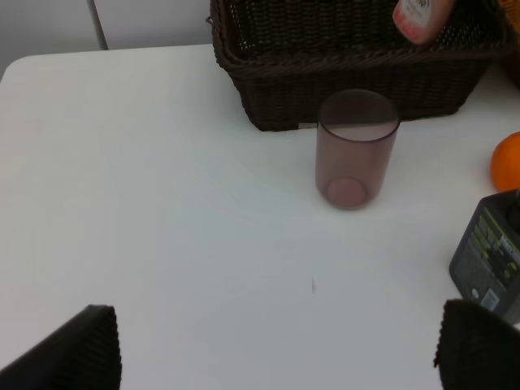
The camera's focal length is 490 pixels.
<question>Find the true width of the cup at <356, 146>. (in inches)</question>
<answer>Around 2.5 in.</answer>
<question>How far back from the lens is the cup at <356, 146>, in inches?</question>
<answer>Around 15.9 in.</answer>
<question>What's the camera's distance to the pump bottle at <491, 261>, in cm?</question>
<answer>Around 36.2 cm.</answer>
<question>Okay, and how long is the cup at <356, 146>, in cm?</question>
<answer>Around 11.3 cm.</answer>
